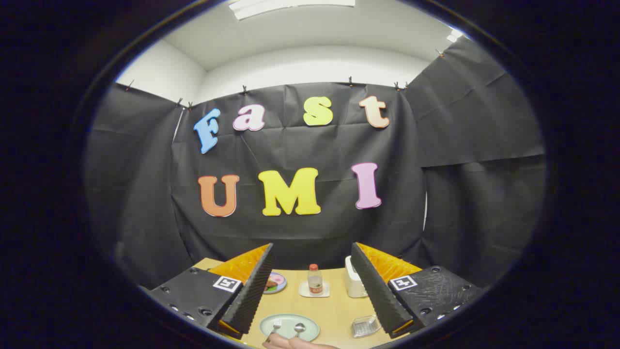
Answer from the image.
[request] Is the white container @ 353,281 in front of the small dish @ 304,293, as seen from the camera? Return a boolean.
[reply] True
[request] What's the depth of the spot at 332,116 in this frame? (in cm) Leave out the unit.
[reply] 94.2
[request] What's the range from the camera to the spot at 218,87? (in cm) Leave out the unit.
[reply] 103.1
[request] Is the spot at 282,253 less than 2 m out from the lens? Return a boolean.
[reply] True
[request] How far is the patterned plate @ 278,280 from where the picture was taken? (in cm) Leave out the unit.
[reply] 61.4
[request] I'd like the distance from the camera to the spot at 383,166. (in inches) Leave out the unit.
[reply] 34.7
